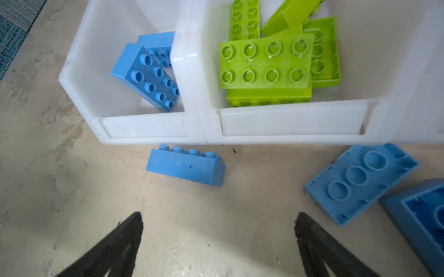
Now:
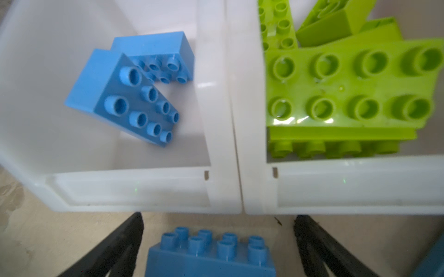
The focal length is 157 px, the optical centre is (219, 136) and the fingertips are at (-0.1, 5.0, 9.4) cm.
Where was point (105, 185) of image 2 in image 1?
[129, 124]
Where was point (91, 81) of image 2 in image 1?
[124, 61]
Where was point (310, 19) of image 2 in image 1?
[270, 19]
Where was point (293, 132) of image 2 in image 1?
[239, 93]
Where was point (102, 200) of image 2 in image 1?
[128, 135]
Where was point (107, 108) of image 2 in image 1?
[131, 77]
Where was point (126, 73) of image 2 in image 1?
[143, 57]
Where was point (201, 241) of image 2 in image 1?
[180, 148]
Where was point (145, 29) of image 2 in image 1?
[161, 28]
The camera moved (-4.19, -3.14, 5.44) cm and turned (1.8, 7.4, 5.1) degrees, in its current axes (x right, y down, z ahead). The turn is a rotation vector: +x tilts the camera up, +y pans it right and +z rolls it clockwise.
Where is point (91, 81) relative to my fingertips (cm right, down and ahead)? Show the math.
Match in image 1: (124, 61)
Lens distortion: small, but non-square pixels can throw off triangulation
Depth by eye ≈ 7.5 cm
Right of the camera ≈ -6.2 cm
Down from the camera ≈ -2.5 cm
From the fingertips = (right, down, depth) - fingertips = (-6.2, -2.5, 7.5) - (-0.1, 5.0, 9.4) = (-6.1, -7.5, -1.9) cm
If I closed now, would that point be between the fingertips? no
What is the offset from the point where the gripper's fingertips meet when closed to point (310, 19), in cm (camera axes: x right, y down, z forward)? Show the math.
Match in image 1: (270, 19)
Lens distortion: small
With the camera's turn undone = (270, 19) rotated by (-1.8, -7.4, -5.1) degrees = (238, 27)
Shift in x = 238 - 310 = -72 px
Pixels from centre = 238 - 219 = 19 px
Depth = (focal length · move right - pixels from centre · move ahead) / shift = (157 · (-4.19) - 19 · 5.44) / (-72) = (-657.83 - 103.36) / (-72) = -761.19 / (-72) = 10.6 cm
Right of the camera ≈ 6.2 cm
Down from the camera ≈ -7.4 cm
From the fingertips = (right, down, depth) - fingertips = (6.2, -7.4, 10.6) - (-0.1, 5.0, 9.4) = (6.3, -12.4, 1.2) cm
If I closed now, would that point be between the fingertips? no
